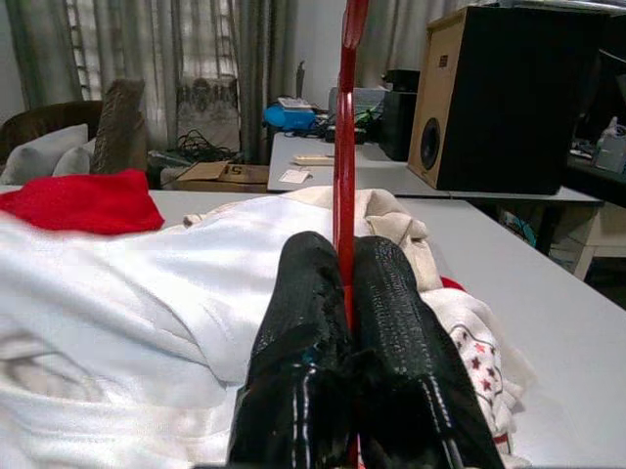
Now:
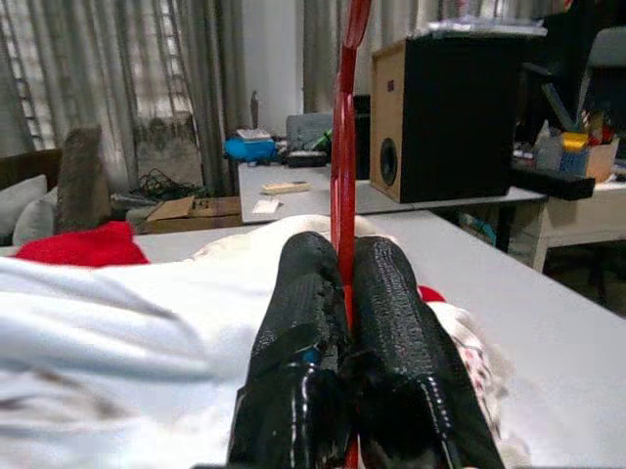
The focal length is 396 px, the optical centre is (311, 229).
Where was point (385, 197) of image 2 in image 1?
[421, 182]
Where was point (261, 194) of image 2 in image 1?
[291, 164]
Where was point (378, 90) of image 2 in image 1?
[429, 64]
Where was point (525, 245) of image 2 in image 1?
[569, 252]
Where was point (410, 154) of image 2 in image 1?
[454, 138]
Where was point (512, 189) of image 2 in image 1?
[562, 188]
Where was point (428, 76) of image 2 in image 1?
[487, 53]
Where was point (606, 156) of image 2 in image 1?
out of view
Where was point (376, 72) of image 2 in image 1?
[429, 44]
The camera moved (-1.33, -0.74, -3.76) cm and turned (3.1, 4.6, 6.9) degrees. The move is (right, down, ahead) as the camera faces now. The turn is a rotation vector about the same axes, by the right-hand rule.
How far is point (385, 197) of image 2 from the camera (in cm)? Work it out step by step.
Match in image 1: (421, 182)
Lens distortion: small
With the camera's turn undone = (421, 182) rotated by (-3.1, -4.6, -6.9) degrees = (382, 194)
Shift in x = 382 - 385 = -3 px, too small to triangulate
Estimated depth ≈ 97.2 cm
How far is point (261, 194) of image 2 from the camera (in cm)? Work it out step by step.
Match in image 1: (291, 164)
Lens distortion: small
With the camera's turn undone = (291, 164) rotated by (-3.1, -4.6, -6.9) degrees = (253, 190)
Shift in x = 253 - 261 = -8 px, too small to triangulate
Estimated depth ≈ 104.6 cm
